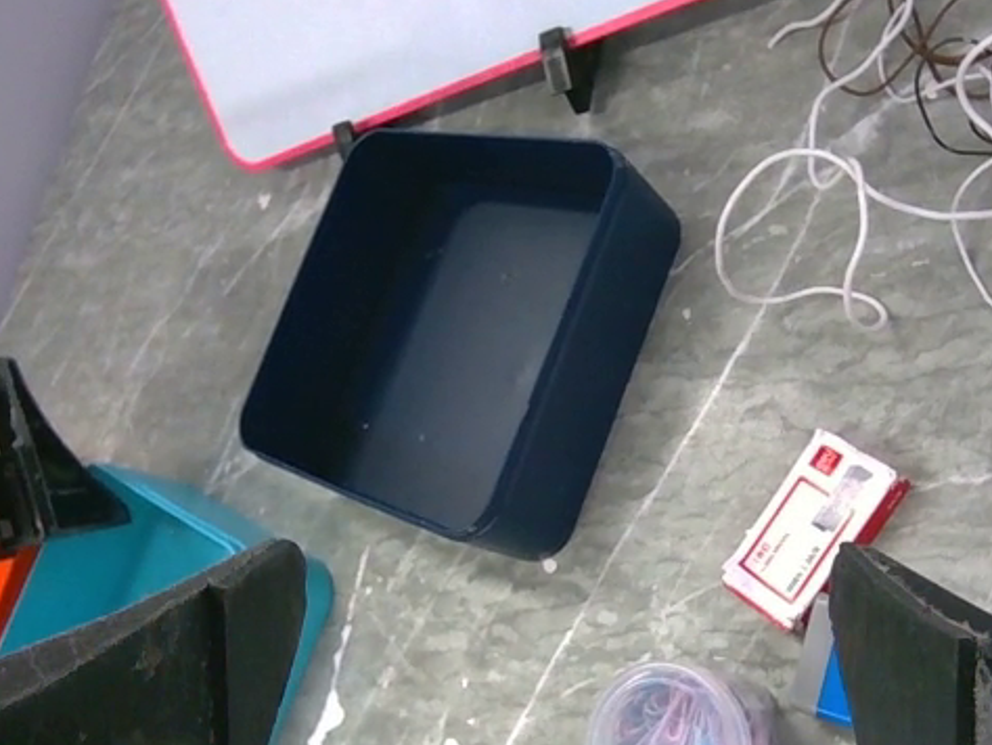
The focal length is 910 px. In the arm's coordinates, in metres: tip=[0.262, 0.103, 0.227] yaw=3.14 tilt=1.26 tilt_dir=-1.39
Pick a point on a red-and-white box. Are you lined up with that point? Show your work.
Red-and-white box: pixel (840, 497)
Going straight down, the gripper lands at: (889, 674)
Offset right in the picture ≈ -0.007 m
Offset up in the picture ≈ 0.065 m
Picture right, in the arm's axes = (cos(yaw), sin(yaw)) = (cos(3.14), sin(3.14)) = (-1.000, 0.002)
Picture up, in the arm's axes = (-sin(yaw), cos(yaw)) = (-0.002, -1.000)
Move = offset right × picture right + offset up × picture up = -0.007 × (-1.000, 0.002) + 0.065 × (-0.002, -1.000) = (0.007, -0.065) m
Goal = tip + move = (0.262, 0.103) + (0.007, -0.065) = (0.269, 0.038) m
Distance to move = √(0.007² + (-0.065)²) = 0.065 m
Lined up (within 0.02 m)? 0.065 ≥ 0.02, so no
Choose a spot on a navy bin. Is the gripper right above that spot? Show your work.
Navy bin: pixel (451, 354)
Going straight down, the gripper lands at: (889, 674)
Offset right in the picture ≈ -0.211 m
Offset up in the picture ≈ 0.178 m
Picture right, in the arm's axes = (cos(yaw), sin(yaw)) = (cos(3.14), sin(3.14)) = (-1.000, 0.002)
Picture up, in the arm's axes = (-sin(yaw), cos(yaw)) = (-0.002, -1.000)
Move = offset right × picture right + offset up × picture up = -0.211 × (-1.000, 0.002) + 0.178 × (-0.002, -1.000) = (0.211, -0.178) m
Goal = tip + move = (0.262, 0.103) + (0.211, -0.178) = (0.473, -0.075) m
Distance to move = √(0.211² + (-0.178)²) = 0.276 m
Lined up (within 0.02 m)? 0.276 ≥ 0.02, so no
